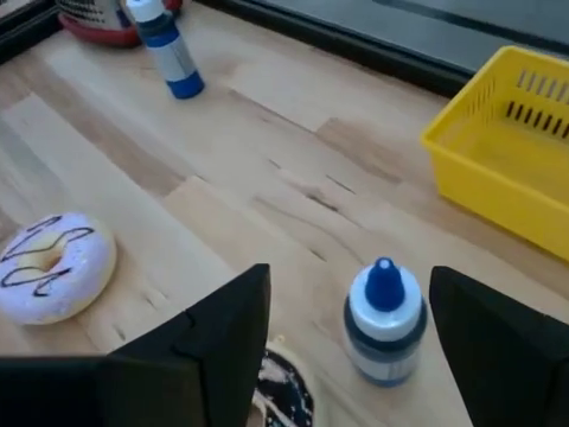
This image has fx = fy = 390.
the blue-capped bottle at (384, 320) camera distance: 13.9 cm
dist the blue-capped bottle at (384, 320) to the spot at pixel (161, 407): 10.6 cm
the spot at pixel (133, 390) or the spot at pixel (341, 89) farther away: the spot at pixel (341, 89)
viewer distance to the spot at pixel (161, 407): 4.8 cm
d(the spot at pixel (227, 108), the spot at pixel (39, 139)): 20.1 cm
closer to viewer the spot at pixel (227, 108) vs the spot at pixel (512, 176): the spot at pixel (512, 176)
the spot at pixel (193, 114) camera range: 38.5 cm
